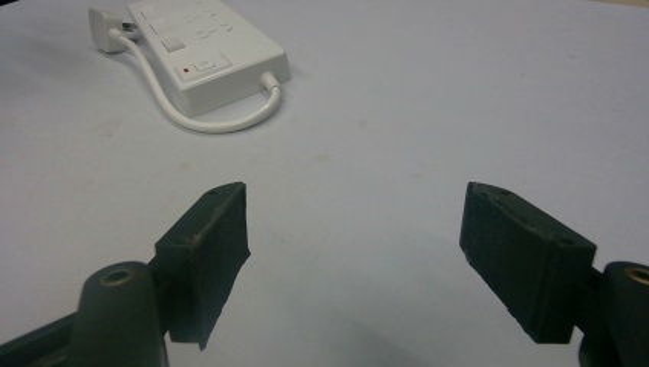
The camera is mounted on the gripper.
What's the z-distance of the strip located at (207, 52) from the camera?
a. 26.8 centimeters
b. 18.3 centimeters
a
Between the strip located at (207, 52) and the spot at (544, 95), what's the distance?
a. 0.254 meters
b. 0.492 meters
a
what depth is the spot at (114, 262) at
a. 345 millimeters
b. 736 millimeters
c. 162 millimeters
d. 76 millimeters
c
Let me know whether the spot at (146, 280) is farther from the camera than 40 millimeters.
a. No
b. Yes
b
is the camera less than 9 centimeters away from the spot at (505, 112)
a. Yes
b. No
b
